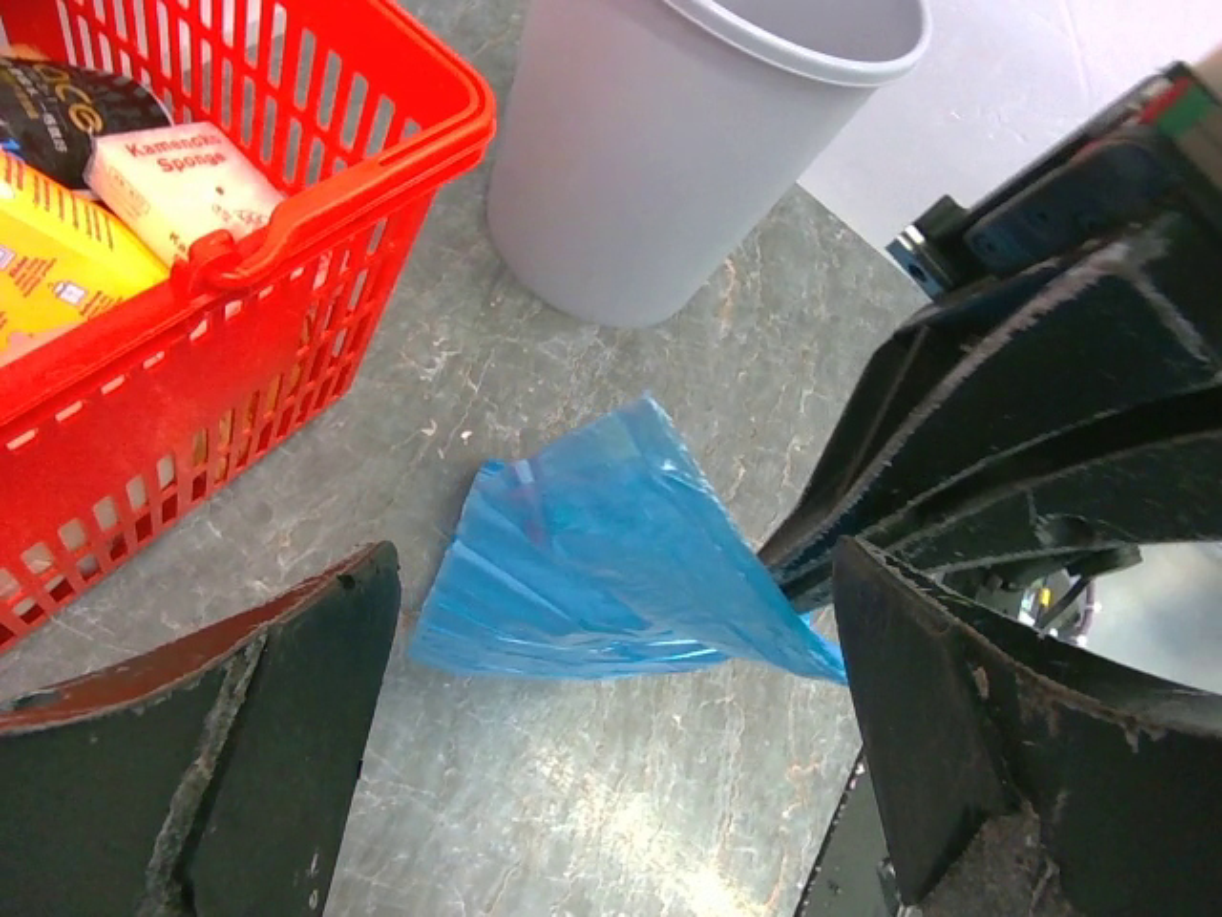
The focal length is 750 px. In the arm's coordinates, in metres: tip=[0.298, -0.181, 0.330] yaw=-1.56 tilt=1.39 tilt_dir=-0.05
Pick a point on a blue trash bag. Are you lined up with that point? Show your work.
Blue trash bag: at (596, 562)
Where the gripper would land, going straight down: (611, 560)
Error right in the picture ≈ 0.000 m
Error up in the picture ≈ 0.003 m
Picture right, in the arm's axes = (cos(yaw), sin(yaw)) = (cos(-1.56), sin(-1.56)) = (0.011, -1.000)
Picture up, in the arm's axes = (-sin(yaw), cos(yaw)) = (1.000, 0.011)
Move = error right * picture right + error up * picture up = 0.000 * (0.011, -1.000) + 0.003 * (1.000, 0.011) = (0.003, 0.000) m
Target = tip + move = (0.298, -0.181) + (0.003, 0.000) = (0.301, -0.181) m
Distance to move = sqrt(0.003^2 + 0.000^2) = 0.003 m
Lined up (within 0.02 m)? 0.003 < 0.02, so yes
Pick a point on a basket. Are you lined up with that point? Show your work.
Basket: at (159, 400)
Where the gripper would land, going straight down: (611, 560)
Error right in the picture ≈ -0.133 m
Error up in the picture ≈ 0.104 m
Picture right, in the arm's axes = (cos(yaw), sin(yaw)) = (cos(-1.56), sin(-1.56)) = (0.011, -1.000)
Picture up, in the arm's axes = (-sin(yaw), cos(yaw)) = (1.000, 0.011)
Move = error right * picture right + error up * picture up = -0.133 * (0.011, -1.000) + 0.104 * (1.000, 0.011) = (0.103, 0.134) m
Target = tip + move = (0.298, -0.181) + (0.103, 0.134) = (0.401, -0.047) m
Distance to move = sqrt(0.103^2 + 0.134^2) = 0.169 m
Lined up (within 0.02 m)? 0.169 >= 0.02, so no
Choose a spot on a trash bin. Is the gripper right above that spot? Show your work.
Trash bin: at (669, 119)
Where the gripper would land, going straight down: (611, 560)
Error right in the picture ≈ 0.071 m
Error up in the picture ≈ 0.318 m
Picture right, in the arm's axes = (cos(yaw), sin(yaw)) = (cos(-1.56), sin(-1.56)) = (0.011, -1.000)
Picture up, in the arm's axes = (-sin(yaw), cos(yaw)) = (1.000, 0.011)
Move = error right * picture right + error up * picture up = 0.071 * (0.011, -1.000) + 0.318 * (1.000, 0.011) = (0.319, -0.068) m
Target = tip + move = (0.298, -0.181) + (0.319, -0.068) = (0.617, -0.249) m
Distance to move = sqrt(0.319^2 + (-0.068)^2) = 0.326 m
Lined up (within 0.02 m)? 0.326 >= 0.02, so no
